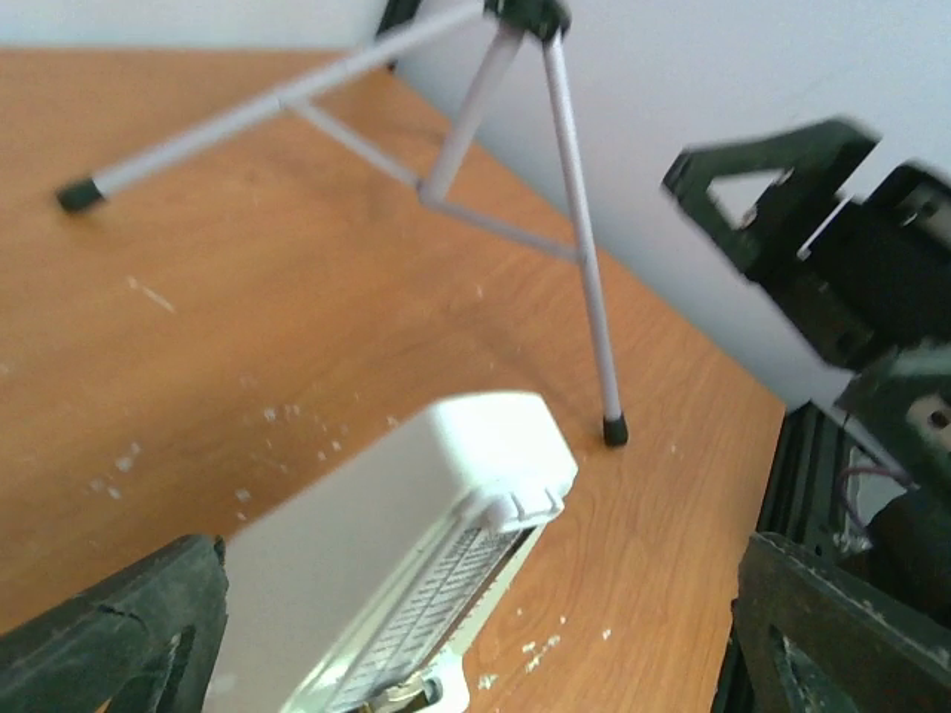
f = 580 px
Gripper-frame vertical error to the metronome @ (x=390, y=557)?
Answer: Down by 0.035 metres
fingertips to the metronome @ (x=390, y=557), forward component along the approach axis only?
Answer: 0.040 metres
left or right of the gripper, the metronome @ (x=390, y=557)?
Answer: Left
